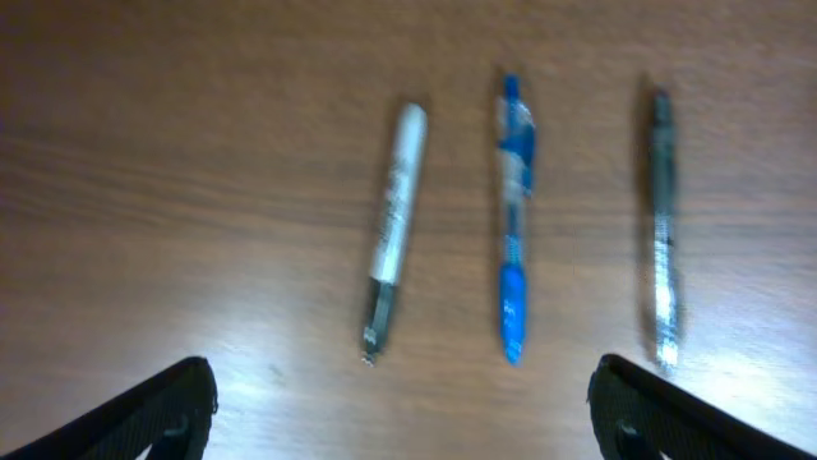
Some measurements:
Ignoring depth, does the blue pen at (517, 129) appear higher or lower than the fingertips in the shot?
higher

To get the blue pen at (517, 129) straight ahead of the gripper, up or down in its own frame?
up

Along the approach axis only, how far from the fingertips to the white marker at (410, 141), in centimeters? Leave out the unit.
12.3

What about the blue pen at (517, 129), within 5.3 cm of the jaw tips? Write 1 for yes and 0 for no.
0

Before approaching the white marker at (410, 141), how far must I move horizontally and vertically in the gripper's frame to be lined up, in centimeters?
right 0.1 / up 2.4

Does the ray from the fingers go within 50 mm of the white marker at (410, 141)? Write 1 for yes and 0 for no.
1

